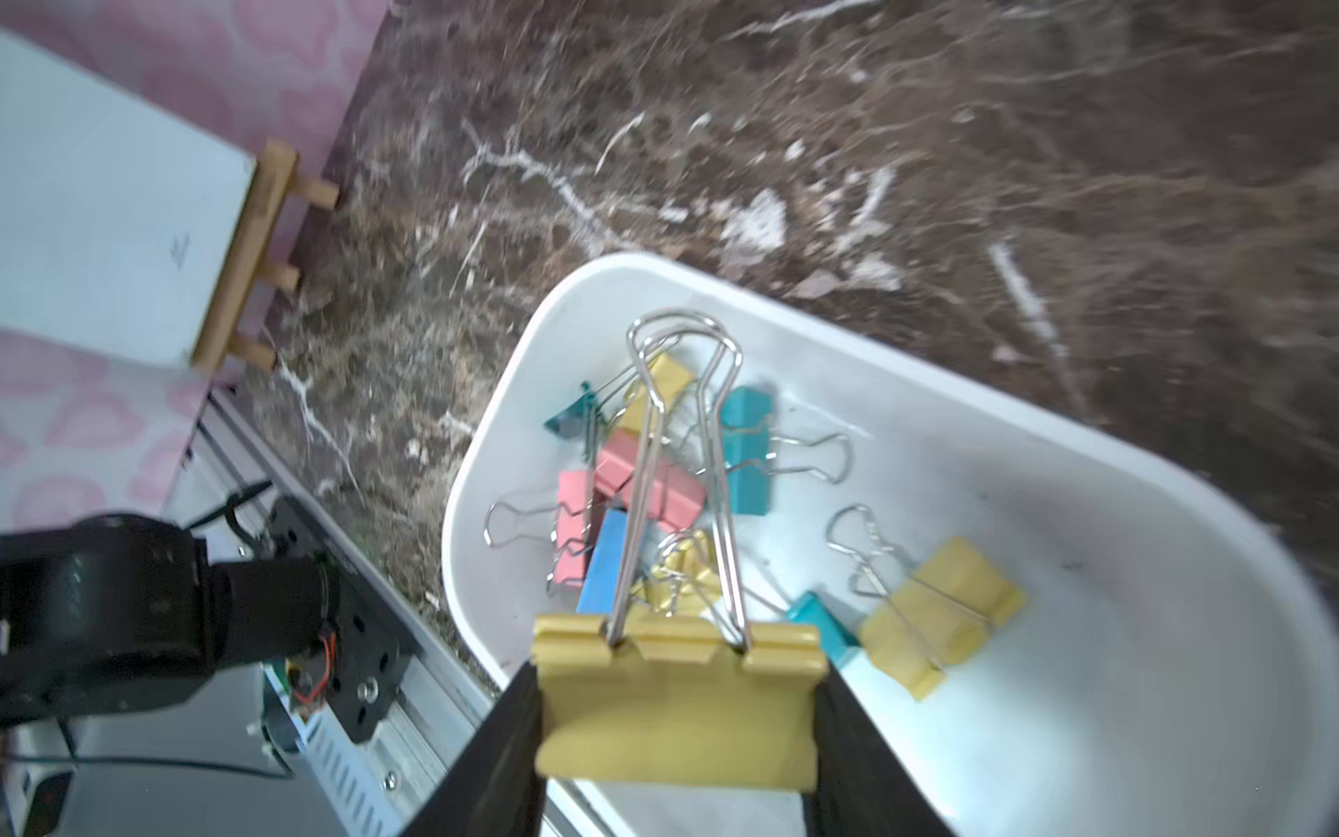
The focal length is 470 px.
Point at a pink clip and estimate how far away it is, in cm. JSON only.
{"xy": [676, 492], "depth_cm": 20.6}
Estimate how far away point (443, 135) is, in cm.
37.9
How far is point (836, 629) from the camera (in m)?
0.178
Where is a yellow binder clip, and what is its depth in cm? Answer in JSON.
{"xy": [932, 623], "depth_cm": 15.9}
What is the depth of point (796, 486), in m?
0.202
